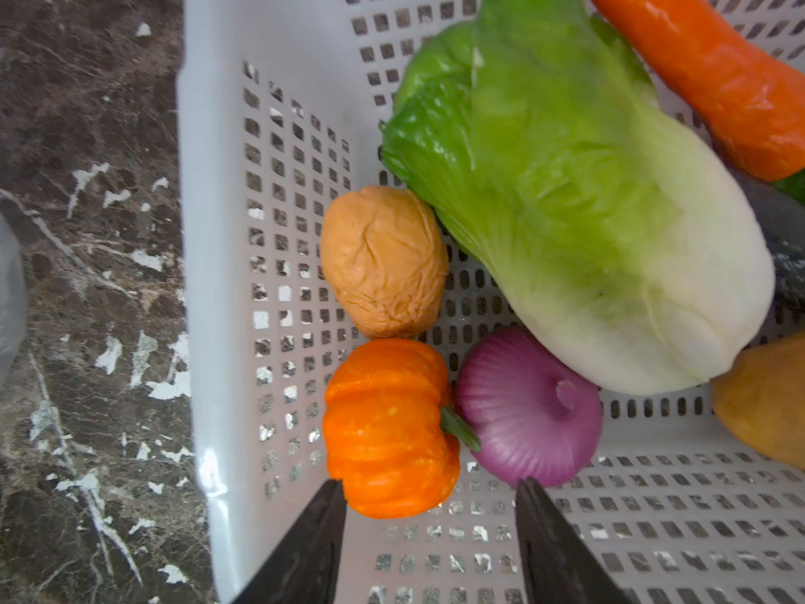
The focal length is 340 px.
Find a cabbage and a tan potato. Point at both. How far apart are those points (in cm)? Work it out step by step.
Cabbage: at (602, 215), depth ≈ 10.9 cm
Tan potato: at (384, 257), depth ≈ 13.9 cm
Offset in the image plane ≈ 7.3 cm
Depth offset = 13.9 - 10.9 = 3.0 cm
Total distance = √(offset in the image plane² + depth offset²) = √(7.3² + 3.0²) = 7.9 cm
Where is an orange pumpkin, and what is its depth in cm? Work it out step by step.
Pixel: (394, 464)
Edge pixels: (325, 436), (440, 422)
Size in the image = √((440 - 325)² + (436 - 422)²) = 116 px
True size ≈ 4.7 cm
Distance = focal length × true size / size in the image = 340 × 4.7 / 116 = 13.8 cm
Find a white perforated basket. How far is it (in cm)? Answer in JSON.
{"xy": [708, 526], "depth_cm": 15.5}
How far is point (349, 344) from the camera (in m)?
0.199
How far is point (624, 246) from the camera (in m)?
0.112
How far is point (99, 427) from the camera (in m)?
0.239
